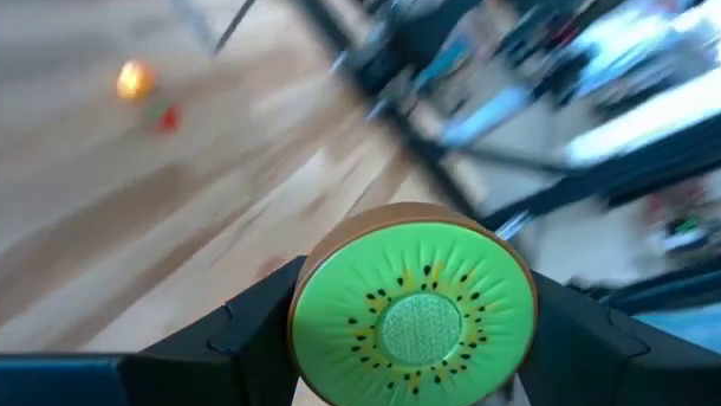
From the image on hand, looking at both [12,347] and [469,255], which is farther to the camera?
[12,347]

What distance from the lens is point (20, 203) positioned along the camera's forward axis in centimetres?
29.4

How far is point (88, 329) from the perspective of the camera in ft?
0.95

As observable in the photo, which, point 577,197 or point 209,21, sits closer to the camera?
point 209,21

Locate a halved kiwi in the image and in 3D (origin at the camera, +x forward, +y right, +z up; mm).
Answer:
(411, 313), at (79, 11, -23)

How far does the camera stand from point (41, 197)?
0.30m

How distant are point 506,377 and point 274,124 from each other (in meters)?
0.48

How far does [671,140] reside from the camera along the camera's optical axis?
0.55m

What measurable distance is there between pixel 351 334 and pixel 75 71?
42.0cm

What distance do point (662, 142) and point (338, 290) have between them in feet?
2.20

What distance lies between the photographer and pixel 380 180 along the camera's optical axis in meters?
0.64

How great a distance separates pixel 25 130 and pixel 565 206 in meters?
0.72

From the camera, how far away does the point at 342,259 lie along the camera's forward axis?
0.08 metres

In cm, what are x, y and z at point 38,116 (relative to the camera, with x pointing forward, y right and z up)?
(32.7, -27.4, 7.3)

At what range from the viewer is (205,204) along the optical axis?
0.40 m

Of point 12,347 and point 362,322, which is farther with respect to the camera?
point 12,347

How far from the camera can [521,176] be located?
683mm

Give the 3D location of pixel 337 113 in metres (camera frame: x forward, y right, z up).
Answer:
(0.632, -0.038, 0.147)
